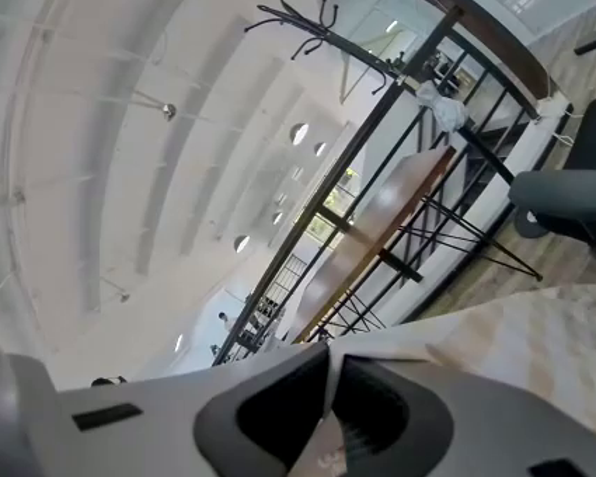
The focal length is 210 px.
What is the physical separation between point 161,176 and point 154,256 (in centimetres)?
188.4

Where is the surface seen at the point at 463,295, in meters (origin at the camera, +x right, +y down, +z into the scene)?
(0.906, 0.319, 0.943)

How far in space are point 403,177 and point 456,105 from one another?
344 mm

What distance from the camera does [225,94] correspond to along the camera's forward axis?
137.36 inches

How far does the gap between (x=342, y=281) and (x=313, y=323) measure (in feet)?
0.664

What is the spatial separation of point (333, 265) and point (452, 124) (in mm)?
765

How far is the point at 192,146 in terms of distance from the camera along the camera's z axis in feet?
12.251

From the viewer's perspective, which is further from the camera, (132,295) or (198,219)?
(198,219)

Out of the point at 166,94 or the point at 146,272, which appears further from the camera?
the point at 146,272

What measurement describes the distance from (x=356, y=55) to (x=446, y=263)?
1.229 meters

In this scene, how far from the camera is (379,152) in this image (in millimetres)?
2307

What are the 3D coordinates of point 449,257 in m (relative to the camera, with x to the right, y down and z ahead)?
(0.943, 0.120, 1.127)

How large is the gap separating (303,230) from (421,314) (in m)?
0.938

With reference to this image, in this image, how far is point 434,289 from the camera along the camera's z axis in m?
1.120

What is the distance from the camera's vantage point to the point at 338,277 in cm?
74.4

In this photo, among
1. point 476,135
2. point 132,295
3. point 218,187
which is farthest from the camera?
point 218,187

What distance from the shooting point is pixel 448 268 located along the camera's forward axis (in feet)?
3.578

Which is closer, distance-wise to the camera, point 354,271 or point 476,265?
point 354,271

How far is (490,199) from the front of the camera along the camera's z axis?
1030 millimetres

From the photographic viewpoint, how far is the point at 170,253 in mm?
4885

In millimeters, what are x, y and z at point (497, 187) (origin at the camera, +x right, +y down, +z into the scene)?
(1278, -344, 1008)

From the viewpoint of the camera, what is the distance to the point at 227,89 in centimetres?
344.7

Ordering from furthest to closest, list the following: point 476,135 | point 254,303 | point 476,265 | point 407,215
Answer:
point 254,303, point 476,265, point 476,135, point 407,215
